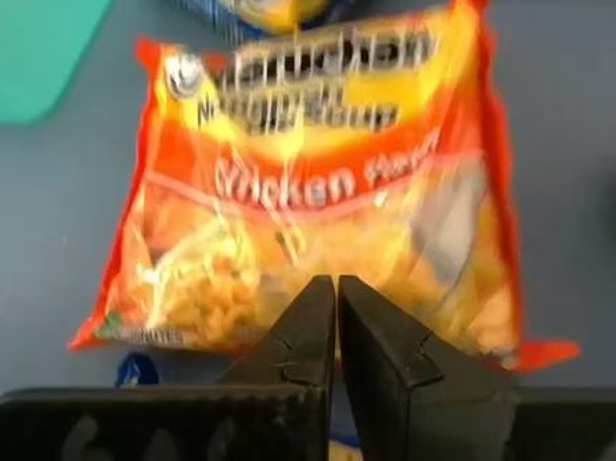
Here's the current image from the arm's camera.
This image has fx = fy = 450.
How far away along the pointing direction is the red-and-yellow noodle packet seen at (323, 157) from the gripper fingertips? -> ~23 mm
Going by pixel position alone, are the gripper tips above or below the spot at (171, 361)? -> above
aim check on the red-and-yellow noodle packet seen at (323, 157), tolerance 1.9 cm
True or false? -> false
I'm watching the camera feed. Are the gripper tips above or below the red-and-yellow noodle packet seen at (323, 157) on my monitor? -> below
